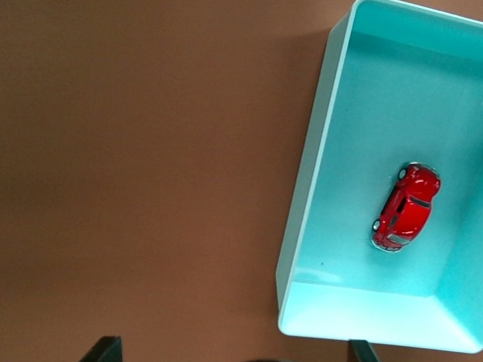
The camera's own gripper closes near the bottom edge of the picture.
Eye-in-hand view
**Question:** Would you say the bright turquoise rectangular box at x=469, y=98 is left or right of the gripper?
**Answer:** right

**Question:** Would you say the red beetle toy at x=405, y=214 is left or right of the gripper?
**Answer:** right

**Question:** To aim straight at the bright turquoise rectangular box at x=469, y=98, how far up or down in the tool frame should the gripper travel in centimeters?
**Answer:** up 15.2

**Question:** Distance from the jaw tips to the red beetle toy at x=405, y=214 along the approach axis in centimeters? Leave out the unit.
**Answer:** 27.6

